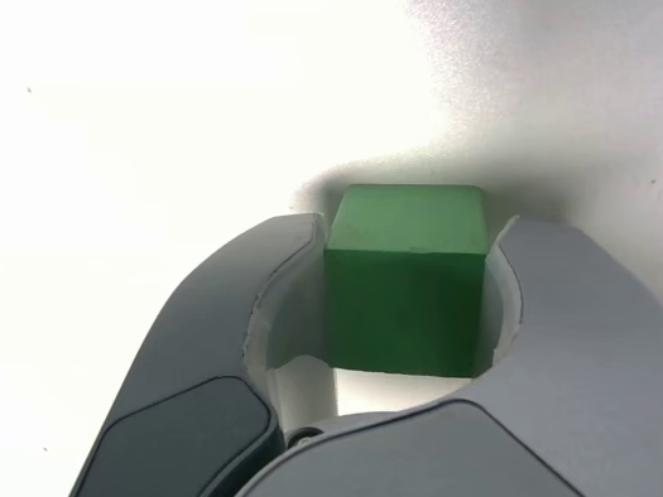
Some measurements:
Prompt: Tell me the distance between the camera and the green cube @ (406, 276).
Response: That's 11.6 centimetres.

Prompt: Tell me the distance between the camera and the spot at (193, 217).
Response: That's 16.8 centimetres.

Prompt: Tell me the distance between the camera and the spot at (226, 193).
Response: That's 16.1 centimetres.

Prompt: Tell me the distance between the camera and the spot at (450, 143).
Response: That's 13.9 centimetres.

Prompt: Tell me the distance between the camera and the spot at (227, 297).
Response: That's 9.4 centimetres.

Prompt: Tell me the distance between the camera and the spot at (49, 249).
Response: That's 18.8 centimetres.

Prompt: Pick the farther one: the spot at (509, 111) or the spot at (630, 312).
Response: The spot at (509, 111), by depth.

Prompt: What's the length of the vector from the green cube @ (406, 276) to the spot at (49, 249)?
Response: I'd say 14.6 centimetres.

